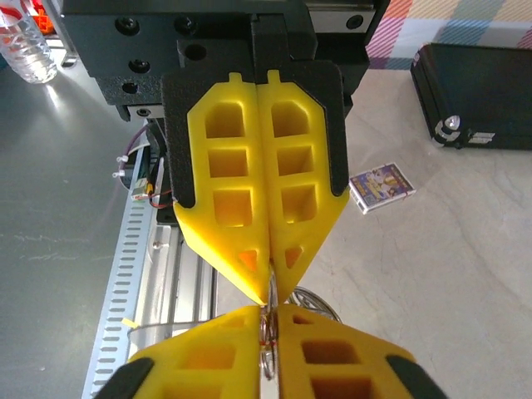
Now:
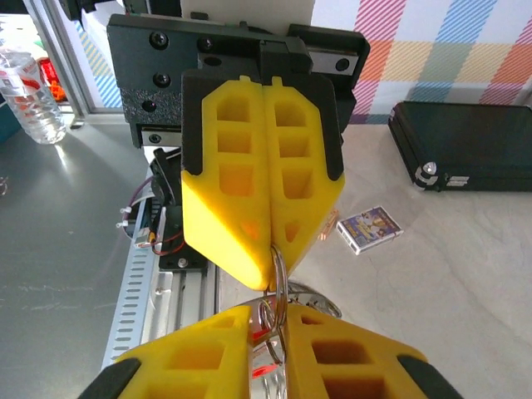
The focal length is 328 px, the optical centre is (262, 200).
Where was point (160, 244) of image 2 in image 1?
[157, 197]
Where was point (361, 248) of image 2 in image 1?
[369, 208]
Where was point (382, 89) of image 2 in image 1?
[408, 28]
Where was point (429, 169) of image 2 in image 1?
[451, 124]
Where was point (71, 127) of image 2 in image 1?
[63, 65]
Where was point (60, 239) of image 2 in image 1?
[55, 188]
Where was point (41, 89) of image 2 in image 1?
[24, 19]
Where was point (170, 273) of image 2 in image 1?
[168, 226]
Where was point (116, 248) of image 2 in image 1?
[113, 199]
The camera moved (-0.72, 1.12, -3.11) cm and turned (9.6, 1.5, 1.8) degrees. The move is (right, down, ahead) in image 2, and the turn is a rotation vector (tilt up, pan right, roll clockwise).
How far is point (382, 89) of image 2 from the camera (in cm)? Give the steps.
Same point in image 1: (408, 28)
Lens distortion: small
With the camera's turn undone = (408, 28) rotated by (-9.6, -1.5, -1.8) degrees = (384, 90)
Disparity in x = 384 − 382 = 2 px, too small to triangulate
Depth by eye ≈ 73.3 cm
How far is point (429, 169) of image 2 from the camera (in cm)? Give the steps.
Same point in image 1: (451, 124)
Lens distortion: small
With the camera's turn undone = (451, 124) rotated by (-9.6, -1.5, -1.8) degrees = (434, 175)
Disparity in y = 175 − 169 = 6 px, too small to triangulate
Depth by eye ≈ 55.6 cm
